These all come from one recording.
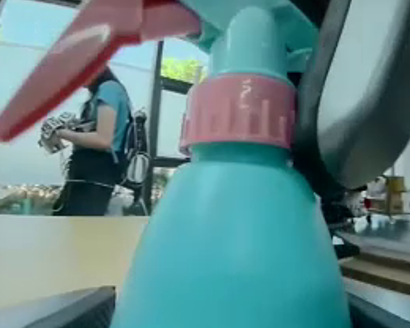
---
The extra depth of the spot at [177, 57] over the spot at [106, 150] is 136.1 centimetres.
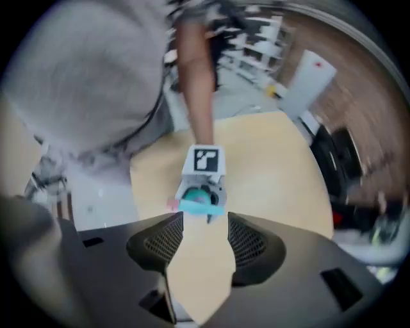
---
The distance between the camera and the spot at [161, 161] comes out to 42.1 centimetres.
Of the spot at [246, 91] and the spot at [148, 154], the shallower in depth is the spot at [148, 154].
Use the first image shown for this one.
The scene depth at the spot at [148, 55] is 231.4 centimetres.
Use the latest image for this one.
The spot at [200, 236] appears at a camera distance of 33.2 centimetres.
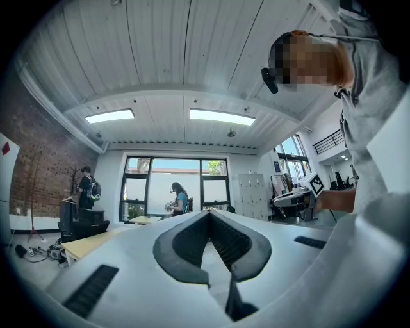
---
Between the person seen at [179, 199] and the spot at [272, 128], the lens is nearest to the person seen at [179, 199].
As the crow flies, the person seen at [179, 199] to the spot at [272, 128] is 283.8 centimetres.
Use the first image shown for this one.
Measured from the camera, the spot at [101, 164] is 109.0 centimetres away.
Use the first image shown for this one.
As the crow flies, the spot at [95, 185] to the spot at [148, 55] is 173.5 centimetres.
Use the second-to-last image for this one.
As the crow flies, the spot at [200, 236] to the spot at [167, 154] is 38.2 centimetres.
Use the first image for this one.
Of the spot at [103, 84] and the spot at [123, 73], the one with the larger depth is the spot at [123, 73].
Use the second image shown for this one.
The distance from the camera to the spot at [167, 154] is 43.2 centimetres.
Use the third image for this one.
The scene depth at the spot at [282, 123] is 198.3 centimetres.
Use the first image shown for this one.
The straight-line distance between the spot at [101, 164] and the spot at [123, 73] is 144.7 centimetres.
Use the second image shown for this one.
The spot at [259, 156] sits 44.3 centimetres from the camera.
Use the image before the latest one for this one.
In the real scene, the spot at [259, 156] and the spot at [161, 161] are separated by 47.2 centimetres, point to point.
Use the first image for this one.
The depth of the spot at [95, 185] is 107.5 centimetres.
